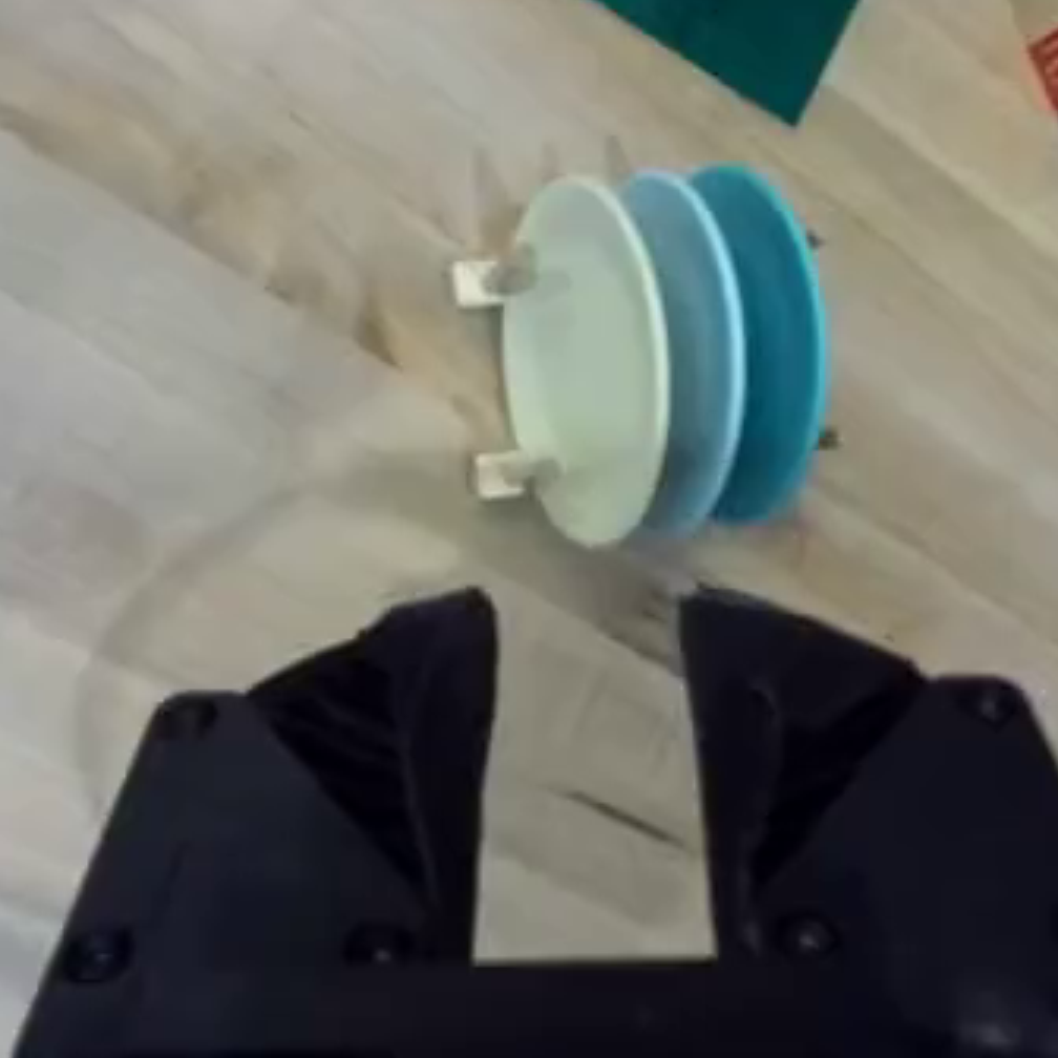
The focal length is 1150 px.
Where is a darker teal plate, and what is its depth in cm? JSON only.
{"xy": [760, 325], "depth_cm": 32.2}
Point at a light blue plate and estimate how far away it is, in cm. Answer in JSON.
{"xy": [684, 344], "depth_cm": 32.5}
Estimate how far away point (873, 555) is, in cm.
46.1
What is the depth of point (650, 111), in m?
0.425
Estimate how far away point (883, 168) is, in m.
0.450
